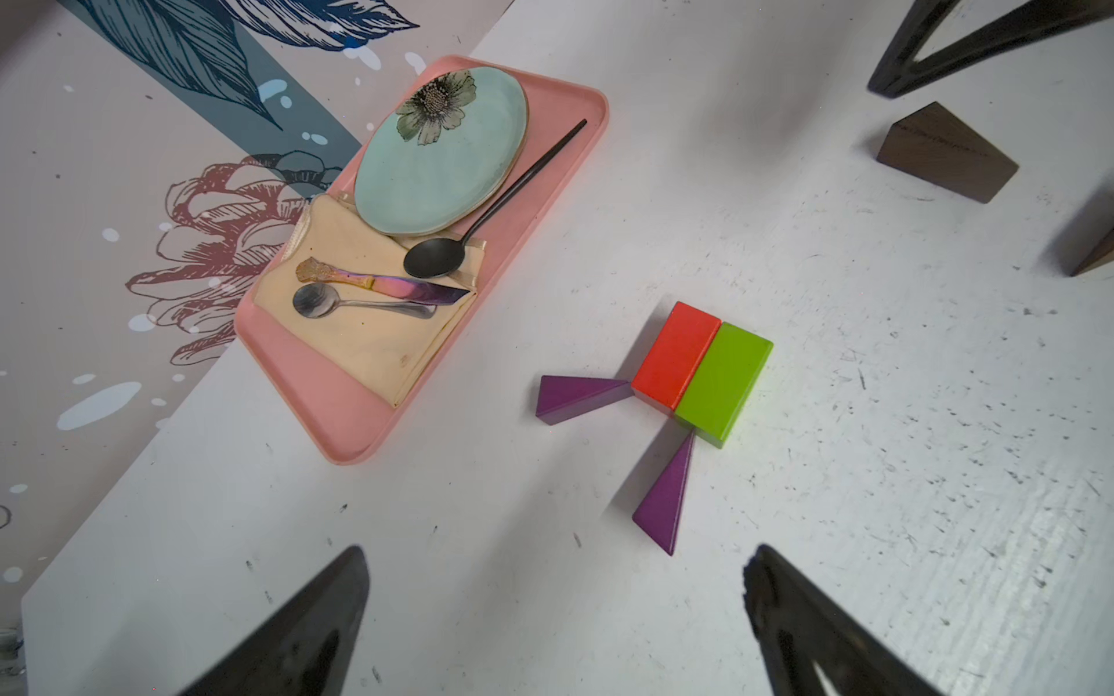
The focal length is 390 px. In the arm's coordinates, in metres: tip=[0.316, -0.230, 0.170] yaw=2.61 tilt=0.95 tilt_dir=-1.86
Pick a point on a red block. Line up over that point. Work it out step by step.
Red block: pixel (667, 370)
Going straight down, the gripper lands at: (644, 546)
Gap right in the image ≈ 0.027 m
Gap up in the image ≈ 0.089 m
Image right, in the arm's axes = (cos(yaw), sin(yaw)) = (cos(2.61), sin(2.61)) = (-0.862, 0.507)
Image up, in the arm's axes = (-sin(yaw), cos(yaw)) = (-0.507, -0.862)
Move = gap right · image right + gap up · image up = 0.027 · (-0.862, 0.507) + 0.089 · (-0.507, -0.862) = (-0.068, -0.063) m
Goal = tip + move = (0.316, -0.230) + (-0.068, -0.063) = (0.248, -0.293) m
Length of the move = √((-0.068)² + (-0.063)²) = 0.093 m
Lined up before the move (within 0.02 m)? 0.093 ≥ 0.02, so no
